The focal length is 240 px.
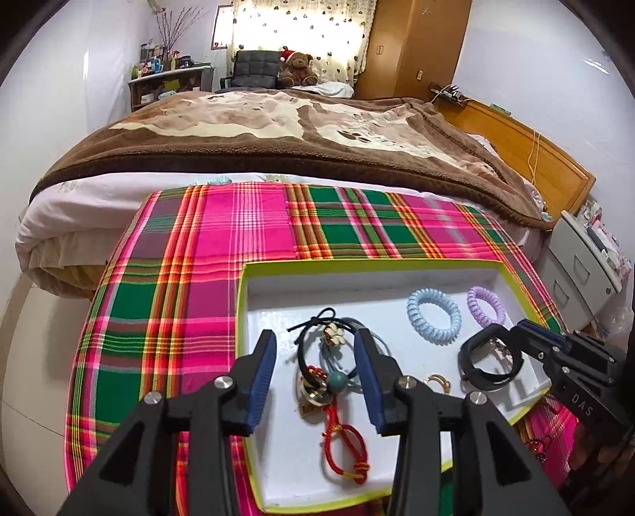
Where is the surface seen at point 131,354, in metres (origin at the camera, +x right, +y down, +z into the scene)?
(-0.127, 0.057, 0.128)

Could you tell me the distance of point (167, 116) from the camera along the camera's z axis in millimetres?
576

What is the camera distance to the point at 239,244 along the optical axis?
22.0cm

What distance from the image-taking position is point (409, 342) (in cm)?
17.4

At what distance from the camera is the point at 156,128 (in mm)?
489

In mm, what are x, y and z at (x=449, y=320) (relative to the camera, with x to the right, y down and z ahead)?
(123, 43, 195)

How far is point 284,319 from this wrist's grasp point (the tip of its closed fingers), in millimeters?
47

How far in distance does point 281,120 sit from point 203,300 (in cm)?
81.4

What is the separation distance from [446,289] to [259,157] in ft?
1.220

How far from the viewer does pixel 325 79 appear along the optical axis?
187.5 centimetres

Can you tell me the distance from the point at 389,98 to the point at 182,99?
4.777ft

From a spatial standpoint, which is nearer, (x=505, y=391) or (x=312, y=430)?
(x=312, y=430)

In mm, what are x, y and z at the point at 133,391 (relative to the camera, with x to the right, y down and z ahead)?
(-117, 77, 112)

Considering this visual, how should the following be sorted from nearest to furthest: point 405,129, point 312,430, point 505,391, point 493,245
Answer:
point 312,430, point 505,391, point 493,245, point 405,129

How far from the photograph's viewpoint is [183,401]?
7.0 centimetres

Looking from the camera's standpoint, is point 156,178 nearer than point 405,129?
Yes

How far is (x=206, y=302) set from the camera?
172mm

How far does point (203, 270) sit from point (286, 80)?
2.350m

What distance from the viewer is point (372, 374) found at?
86 mm

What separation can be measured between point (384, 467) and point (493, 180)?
38.69 inches

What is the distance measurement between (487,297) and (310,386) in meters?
0.215

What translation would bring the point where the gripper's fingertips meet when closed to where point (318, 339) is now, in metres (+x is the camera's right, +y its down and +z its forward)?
(0.003, 0.011, 0.035)

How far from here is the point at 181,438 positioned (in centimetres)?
10.2

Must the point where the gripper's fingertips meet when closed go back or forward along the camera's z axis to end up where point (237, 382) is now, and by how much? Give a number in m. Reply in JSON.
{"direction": "back", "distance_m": 0.051}

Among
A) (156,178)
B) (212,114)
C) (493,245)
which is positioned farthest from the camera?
(212,114)

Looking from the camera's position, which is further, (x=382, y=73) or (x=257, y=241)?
(x=382, y=73)

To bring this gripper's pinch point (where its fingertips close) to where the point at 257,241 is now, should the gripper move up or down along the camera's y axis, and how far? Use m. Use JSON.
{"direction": "up", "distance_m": 0.064}
